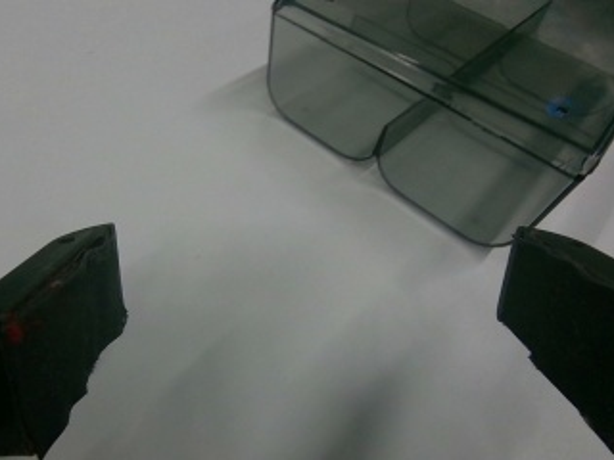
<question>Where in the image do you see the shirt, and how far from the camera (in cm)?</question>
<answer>not in frame</answer>
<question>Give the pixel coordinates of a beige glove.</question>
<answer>can't see any beige glove</answer>
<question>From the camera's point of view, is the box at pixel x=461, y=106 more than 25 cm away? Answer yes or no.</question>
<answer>no</answer>
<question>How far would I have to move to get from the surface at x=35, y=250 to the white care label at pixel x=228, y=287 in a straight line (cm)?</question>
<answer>white care label not found</answer>
